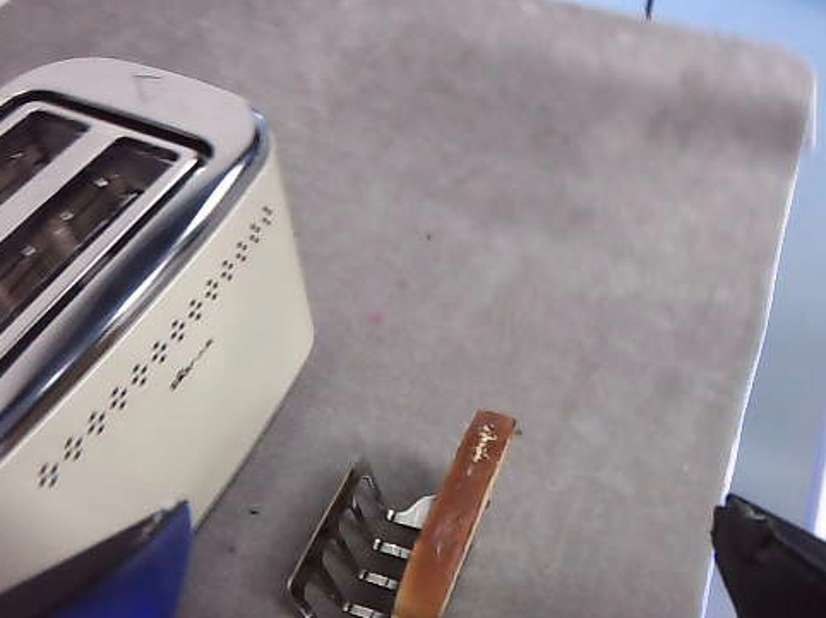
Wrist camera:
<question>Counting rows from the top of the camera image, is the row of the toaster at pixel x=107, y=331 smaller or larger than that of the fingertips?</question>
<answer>Smaller.</answer>
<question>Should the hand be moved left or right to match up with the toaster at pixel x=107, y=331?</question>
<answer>Left.</answer>
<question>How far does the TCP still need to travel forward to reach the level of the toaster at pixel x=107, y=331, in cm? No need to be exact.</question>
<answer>19 centimeters.</answer>
